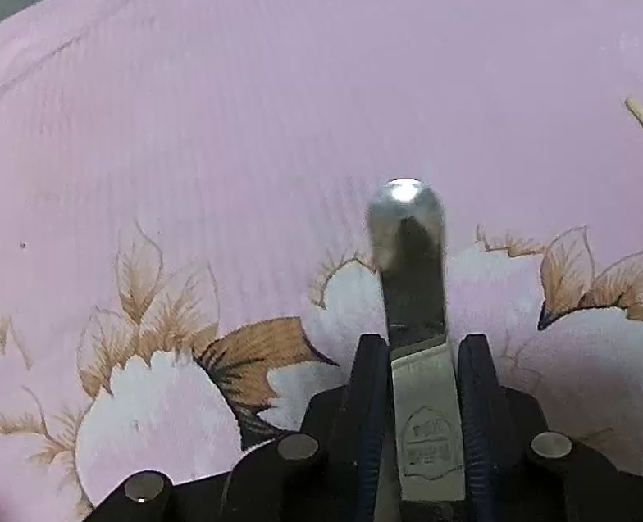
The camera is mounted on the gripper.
- The point at [131, 205] and the point at [28, 140]: which is further from the camera?
= point at [28, 140]
- Would you say the pink cloth @ [283, 78] sits under 300 millimetres away from the camera?
= Yes
- The point at [128, 46] and the point at [219, 392]: which one is nearer to the camera?
= point at [219, 392]
- Depth to the point at [189, 362], please. I need it in mm. Number only.
= 129
- the point at [339, 73] further than 80 millimetres from cam
= Yes
- How far does the camera sit from the point at [236, 183]? I need it in mm. Number only.
= 159
